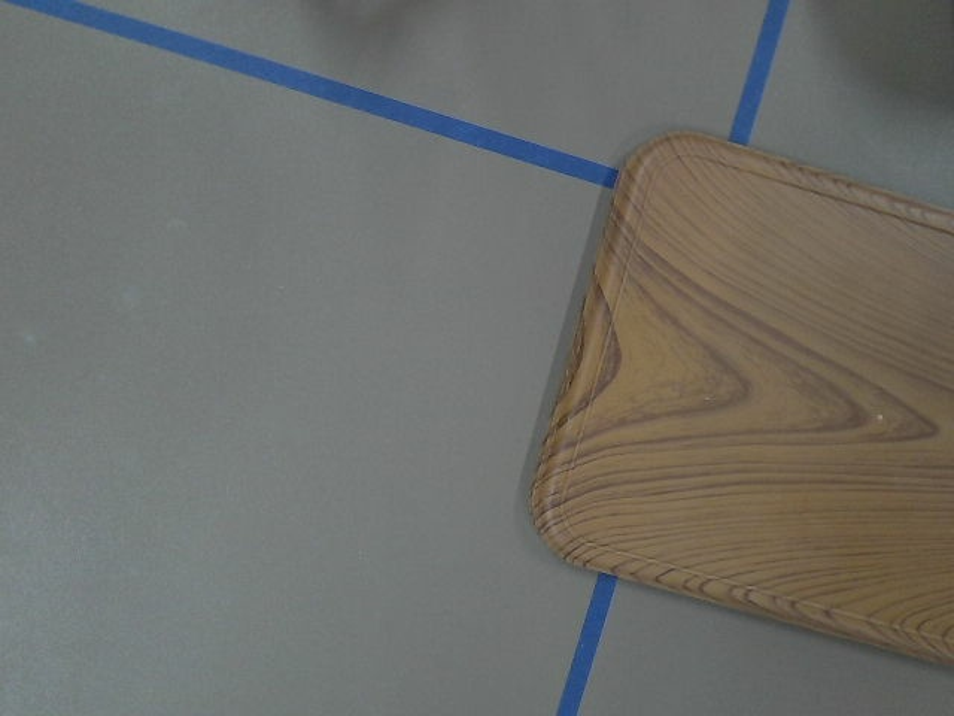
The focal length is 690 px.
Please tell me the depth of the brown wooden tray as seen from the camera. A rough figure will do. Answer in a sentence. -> In this image, the depth of the brown wooden tray is roughly 326 millimetres.
